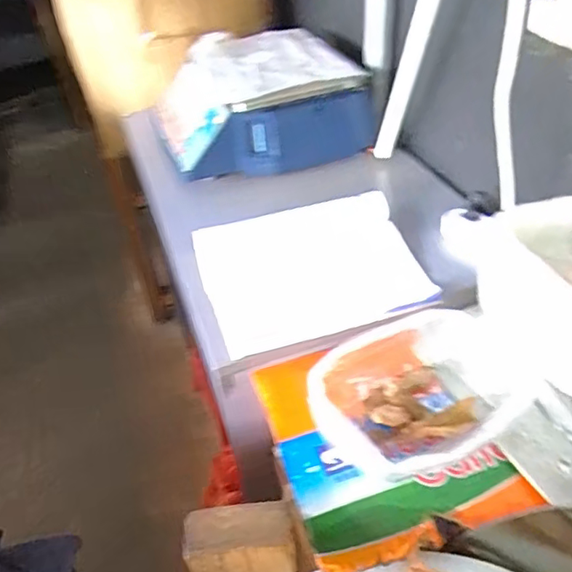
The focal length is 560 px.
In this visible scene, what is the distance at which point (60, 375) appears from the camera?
71.41 inches

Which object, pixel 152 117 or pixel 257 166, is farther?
pixel 152 117

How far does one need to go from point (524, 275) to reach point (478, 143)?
444 millimetres

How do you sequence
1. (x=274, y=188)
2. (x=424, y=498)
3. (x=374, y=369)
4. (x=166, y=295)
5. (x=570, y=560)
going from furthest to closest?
(x=166, y=295) > (x=274, y=188) > (x=374, y=369) > (x=424, y=498) > (x=570, y=560)

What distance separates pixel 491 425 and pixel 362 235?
1.423 ft

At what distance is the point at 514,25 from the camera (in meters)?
0.61

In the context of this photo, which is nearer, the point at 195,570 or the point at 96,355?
the point at 195,570

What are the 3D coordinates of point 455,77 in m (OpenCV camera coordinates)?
(0.302, -0.372, 0.999)

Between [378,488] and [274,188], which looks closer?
[378,488]

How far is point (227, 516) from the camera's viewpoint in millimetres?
555

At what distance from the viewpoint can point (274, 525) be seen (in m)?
0.54

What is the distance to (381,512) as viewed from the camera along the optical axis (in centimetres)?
58.0

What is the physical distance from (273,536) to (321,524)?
0.211 ft

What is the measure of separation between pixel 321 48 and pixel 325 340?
705 mm

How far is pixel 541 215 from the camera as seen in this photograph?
2.268 feet

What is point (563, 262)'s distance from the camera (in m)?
0.70

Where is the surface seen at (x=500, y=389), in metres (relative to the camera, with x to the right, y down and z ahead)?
(0.261, 0.127, 0.679)

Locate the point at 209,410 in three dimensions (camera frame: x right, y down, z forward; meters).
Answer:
(-0.223, 0.363, 1.650)

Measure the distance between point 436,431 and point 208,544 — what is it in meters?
0.27

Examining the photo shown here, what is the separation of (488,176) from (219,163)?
506 millimetres

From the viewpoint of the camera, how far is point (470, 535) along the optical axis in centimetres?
55.9

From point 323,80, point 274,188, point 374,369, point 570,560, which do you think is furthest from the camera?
point 274,188

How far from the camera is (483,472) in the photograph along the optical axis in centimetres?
60.8
